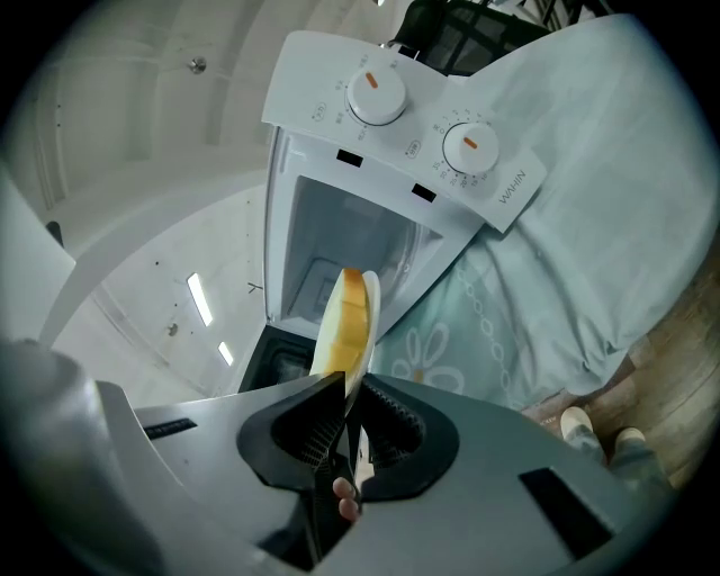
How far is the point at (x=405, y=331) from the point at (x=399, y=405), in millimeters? 229 mm
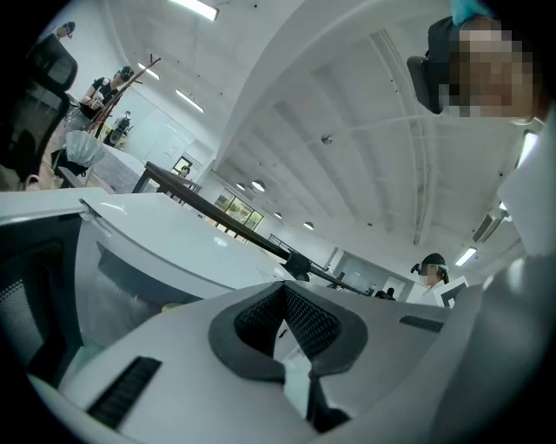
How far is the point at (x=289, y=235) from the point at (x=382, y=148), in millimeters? 5247 mm
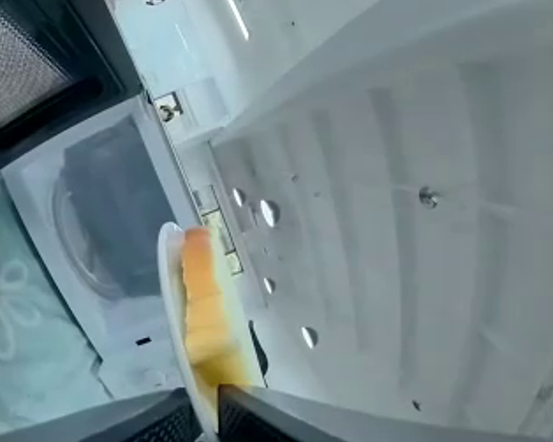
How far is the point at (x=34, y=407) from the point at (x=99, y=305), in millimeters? 188 mm
